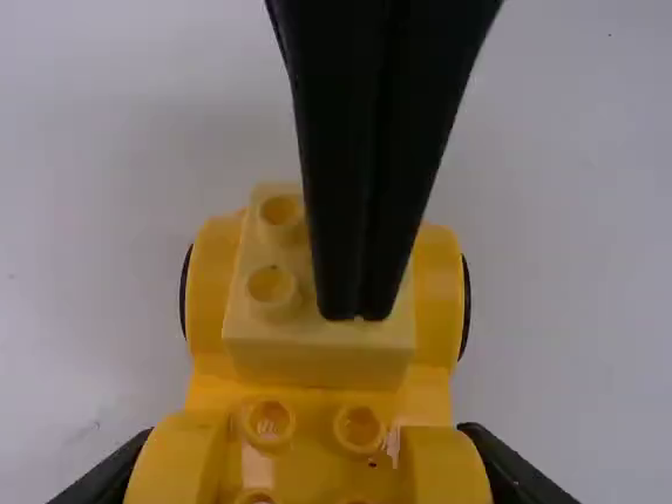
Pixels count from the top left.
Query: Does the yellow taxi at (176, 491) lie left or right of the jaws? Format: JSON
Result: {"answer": "left"}
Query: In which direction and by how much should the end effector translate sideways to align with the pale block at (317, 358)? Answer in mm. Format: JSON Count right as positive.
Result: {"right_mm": 1}
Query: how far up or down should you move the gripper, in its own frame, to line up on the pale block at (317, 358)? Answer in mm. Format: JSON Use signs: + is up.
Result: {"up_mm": 26}
